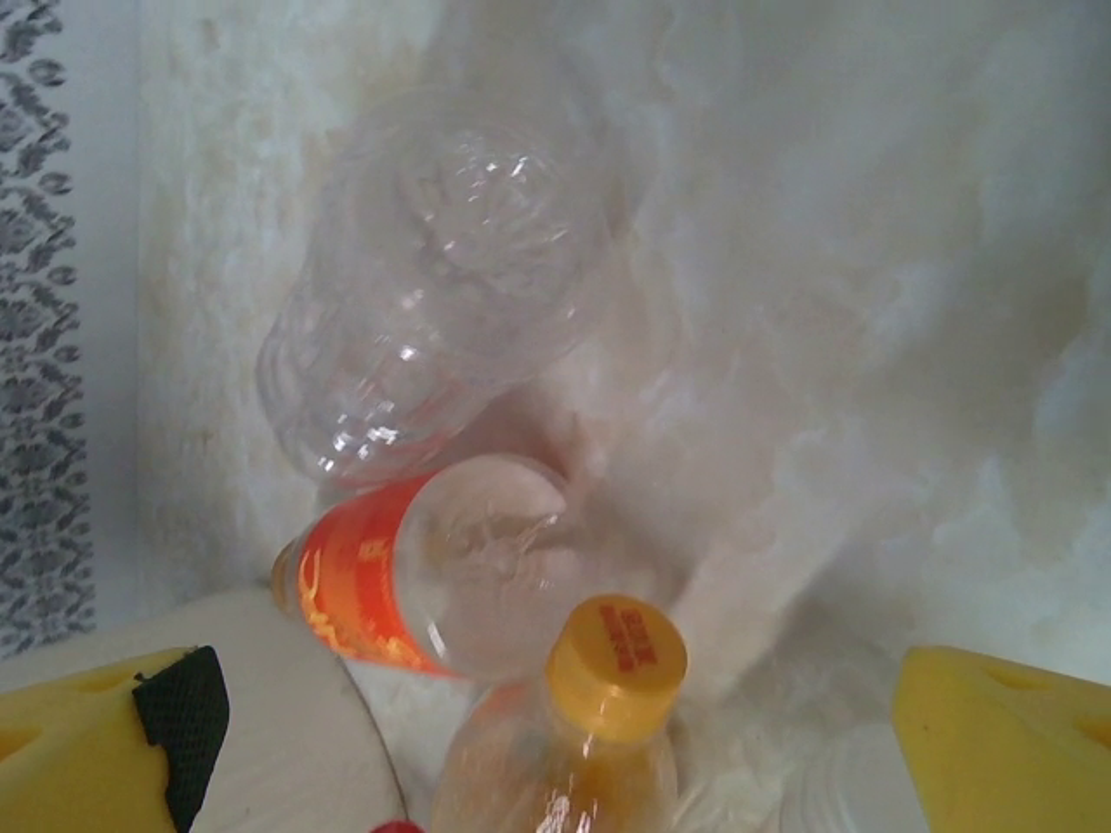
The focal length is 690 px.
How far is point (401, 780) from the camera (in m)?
0.328
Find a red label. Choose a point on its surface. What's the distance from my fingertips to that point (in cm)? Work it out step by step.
Where the fingertips would meet: pixel (560, 681), depth ≈ 9.3 cm
Red label: pixel (344, 568), depth ≈ 18.6 cm
Forward = object depth - fingertip depth = 18.6 - 9.3 = 9.3 cm
Right of the fingertips ≈ -5.8 cm
Down from the fingertips ≈ 0.4 cm
Distance = √(forward² + right² + down²) = √(9.3² + (-5.8)² + 0.4²) = 11.0 cm
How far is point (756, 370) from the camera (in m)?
0.155
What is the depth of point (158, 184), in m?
0.380
